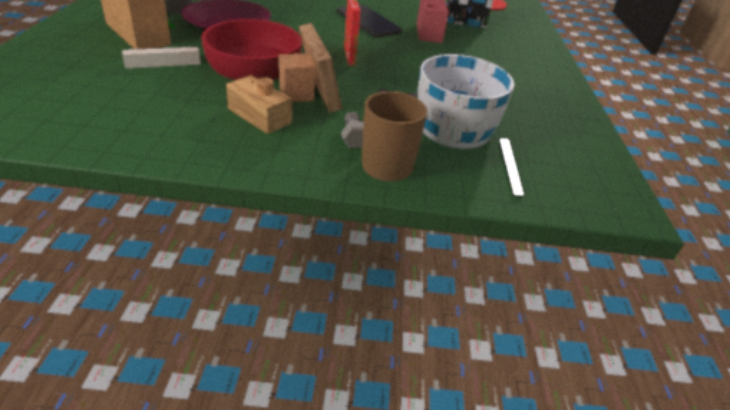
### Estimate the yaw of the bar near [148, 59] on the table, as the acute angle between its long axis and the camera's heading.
Approximately 66°

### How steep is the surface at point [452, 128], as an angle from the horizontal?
Approximately 80°

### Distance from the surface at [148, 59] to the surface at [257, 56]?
Approximately 6.1 inches

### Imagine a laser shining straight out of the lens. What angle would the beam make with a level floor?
Approximately 41°

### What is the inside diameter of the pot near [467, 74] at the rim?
Approximately 4.5 inches

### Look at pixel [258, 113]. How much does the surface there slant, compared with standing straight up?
Approximately 1°

